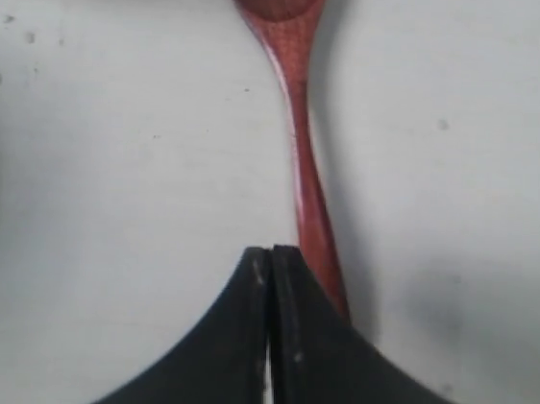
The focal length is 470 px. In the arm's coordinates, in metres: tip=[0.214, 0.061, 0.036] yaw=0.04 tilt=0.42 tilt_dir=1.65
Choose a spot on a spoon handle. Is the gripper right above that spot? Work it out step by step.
Spoon handle: at (318, 248)
Going straight down, the gripper lands at: (273, 251)
Gap right in the picture ≈ 0.016 m
Gap up in the picture ≈ 0.002 m
Picture right, in the arm's axes = (cos(yaw), sin(yaw)) = (cos(0.04), sin(0.04)) = (0.999, 0.040)
Picture up, in the arm's axes = (-sin(yaw), cos(yaw)) = (-0.040, 0.999)
Move = gap right × picture right + gap up × picture up = 0.016 × (0.999, 0.040) + 0.002 × (-0.040, 0.999) = (0.016, 0.003) m
New position = tip + move = (0.214, 0.061) + (0.016, 0.003) = (0.230, 0.064) m
Distance to move = √(0.016² + 0.003²) = 0.016 m
Lined up (within 0.02 m)? 0.016 < 0.02, so yes
